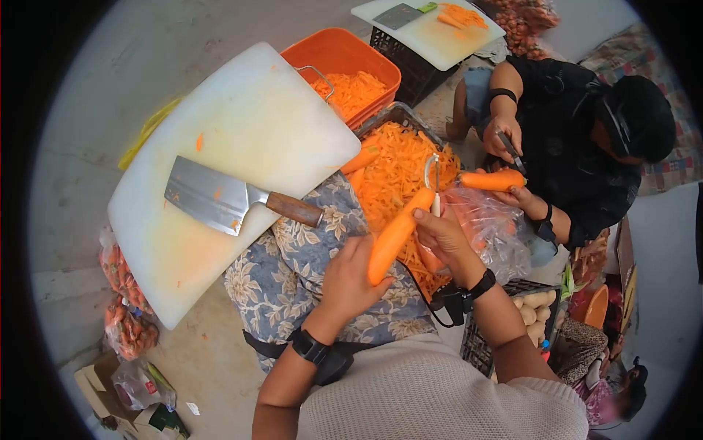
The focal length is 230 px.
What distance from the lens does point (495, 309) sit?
1.010 ft

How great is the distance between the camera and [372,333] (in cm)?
34.8

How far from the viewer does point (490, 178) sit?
400 millimetres

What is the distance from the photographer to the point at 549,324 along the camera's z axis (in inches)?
27.55

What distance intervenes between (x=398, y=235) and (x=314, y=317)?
0.173m

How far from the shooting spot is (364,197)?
582 mm

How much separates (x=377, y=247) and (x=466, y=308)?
0.174m

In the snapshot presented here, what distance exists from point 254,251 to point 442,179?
1.493 ft

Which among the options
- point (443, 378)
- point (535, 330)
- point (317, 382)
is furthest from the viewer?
point (535, 330)

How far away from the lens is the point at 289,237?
1.196 ft

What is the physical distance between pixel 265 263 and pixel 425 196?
28.6cm

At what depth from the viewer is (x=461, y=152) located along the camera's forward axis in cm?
87.6

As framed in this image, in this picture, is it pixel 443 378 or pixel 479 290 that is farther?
pixel 479 290

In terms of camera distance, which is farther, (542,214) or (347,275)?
(542,214)

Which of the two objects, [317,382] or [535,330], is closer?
[317,382]

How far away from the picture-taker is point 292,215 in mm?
321

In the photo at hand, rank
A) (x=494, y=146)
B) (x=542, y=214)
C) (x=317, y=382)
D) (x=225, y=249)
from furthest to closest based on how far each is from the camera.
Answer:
(x=542, y=214) > (x=494, y=146) > (x=225, y=249) > (x=317, y=382)

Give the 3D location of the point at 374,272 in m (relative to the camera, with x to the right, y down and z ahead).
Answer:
(0.005, 0.059, 0.330)

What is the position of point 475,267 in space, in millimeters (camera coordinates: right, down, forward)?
(162, 54, 323)

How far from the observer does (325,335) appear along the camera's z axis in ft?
0.975

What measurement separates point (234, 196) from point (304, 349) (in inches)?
10.23

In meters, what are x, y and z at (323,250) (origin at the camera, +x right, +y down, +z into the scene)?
(-0.079, 0.030, 0.366)

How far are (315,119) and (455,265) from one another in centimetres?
33.2
